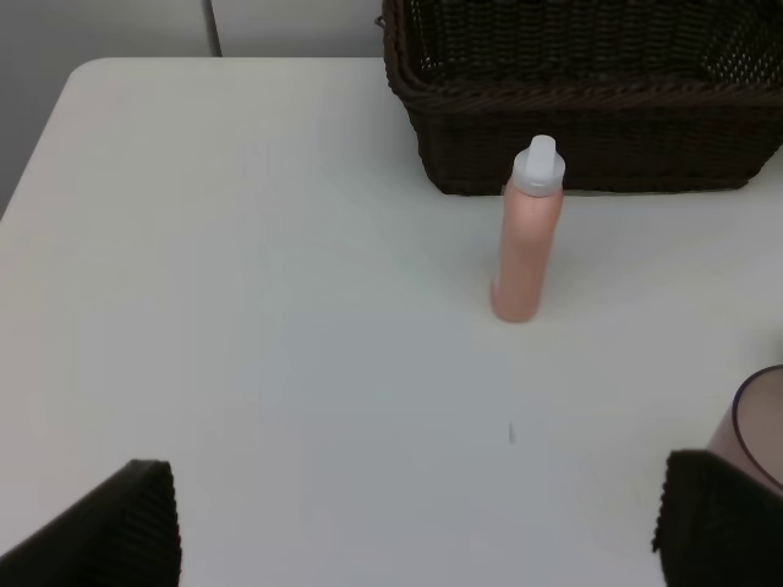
Must the end effector translate rightward to align with the pink bottle? Answer: Yes
Along the approach vector, what's the offset from the TCP to the pink bottle? Answer: 287 mm
